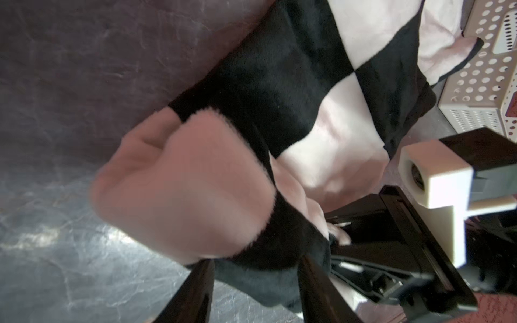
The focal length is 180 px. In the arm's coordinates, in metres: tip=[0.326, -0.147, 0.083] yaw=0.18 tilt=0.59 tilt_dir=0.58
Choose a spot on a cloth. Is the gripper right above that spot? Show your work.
Cloth: at (273, 144)
Going straight down, the gripper lands at: (212, 204)
Gap right in the picture ≈ 0.053 m
Gap up in the picture ≈ 0.045 m
Picture right, in the arm's axes = (cos(yaw), sin(yaw)) = (cos(0.18), sin(0.18)) = (0.984, 0.179)
Picture up, in the arm's axes = (-sin(yaw), cos(yaw)) = (-0.179, 0.984)
Move = gap right × picture right + gap up × picture up = 0.053 × (0.984, 0.179) + 0.045 × (-0.179, 0.984) = (0.044, 0.054) m
Target = tip + move = (0.326, -0.147) + (0.044, 0.054) = (0.370, -0.093) m
Distance to move = √(0.044² + 0.054²) = 0.070 m
Lined up (within 0.02 m)? 0.070 ≥ 0.02, so no
